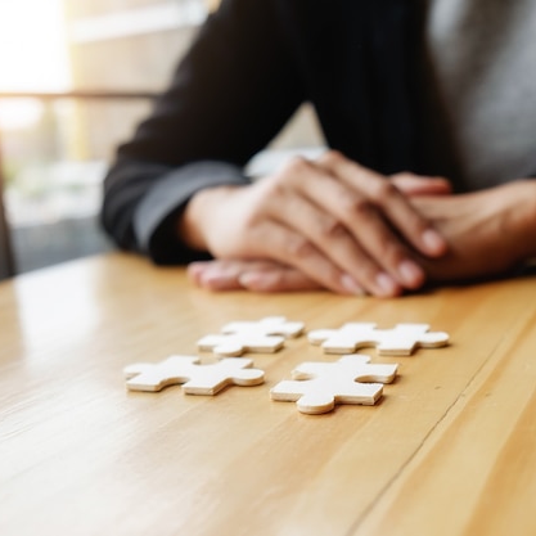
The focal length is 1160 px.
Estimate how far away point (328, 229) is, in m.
0.61
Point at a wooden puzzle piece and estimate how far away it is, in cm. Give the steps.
Pixel: (192, 374)
Edge pixels: (125, 375), (264, 373)
Size in the image = √((264 - 125)² + (375 - 373)²) = 139 px
Real size ≈ 5.8 cm
Distance = focal length · real size / size in the image = 1160 · 5.8 / 139 = 48.4 cm
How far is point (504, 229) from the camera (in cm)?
62.3
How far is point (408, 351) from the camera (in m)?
0.50
